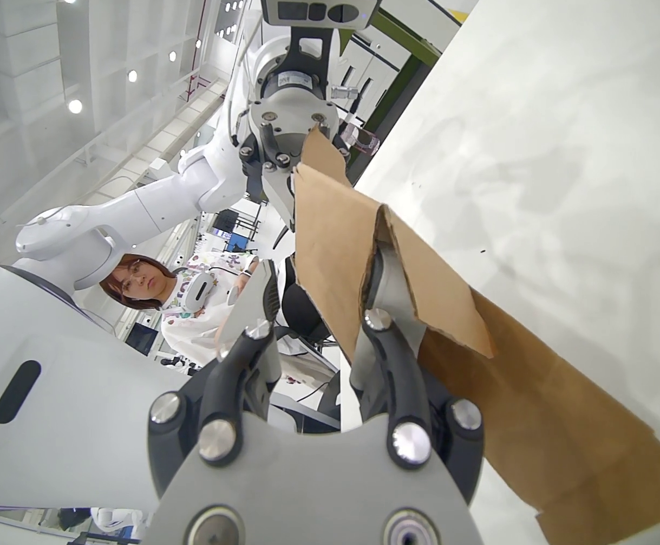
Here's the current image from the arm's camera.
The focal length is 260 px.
Q: Tell me whether the point at column 198, row 20 is closer to the camera than the point at column 108, row 400.
[A] Yes [B] No
A: B
Q: How far back from the lens is the point at column 365, row 110?
[A] 73 cm [B] 255 cm [C] 136 cm
A: C
Q: What distance separates the point at column 573, row 153 from the camera?
[A] 36 cm [B] 5 cm [C] 19 cm [D] 10 cm
A: C
